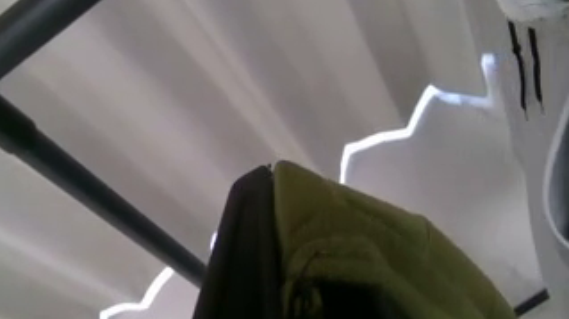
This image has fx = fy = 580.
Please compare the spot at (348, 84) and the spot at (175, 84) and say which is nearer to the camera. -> spot at (175, 84)
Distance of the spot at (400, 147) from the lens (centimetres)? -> 149.9
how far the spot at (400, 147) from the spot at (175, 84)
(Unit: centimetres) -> 64.2
